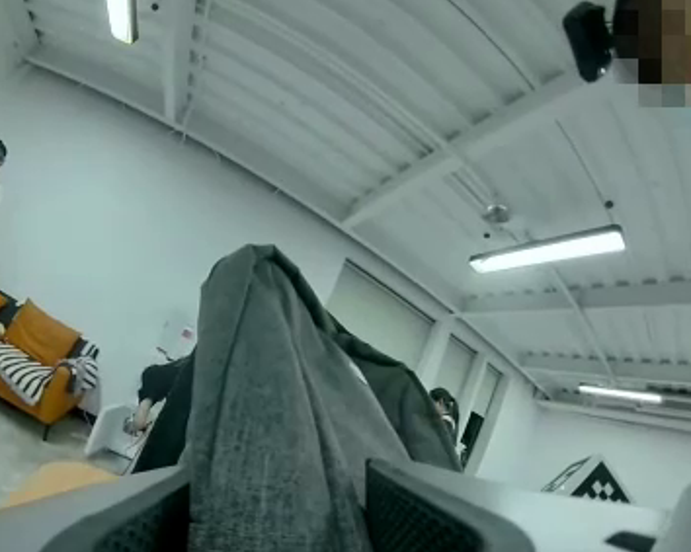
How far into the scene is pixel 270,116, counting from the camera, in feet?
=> About 6.8 feet.
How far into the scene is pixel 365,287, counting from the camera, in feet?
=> About 10.2 feet.
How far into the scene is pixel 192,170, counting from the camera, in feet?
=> About 7.5 feet.
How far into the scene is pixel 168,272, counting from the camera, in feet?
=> About 6.8 feet.
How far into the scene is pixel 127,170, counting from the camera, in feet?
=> About 6.6 feet.
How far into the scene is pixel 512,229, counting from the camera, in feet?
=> About 6.2 feet.
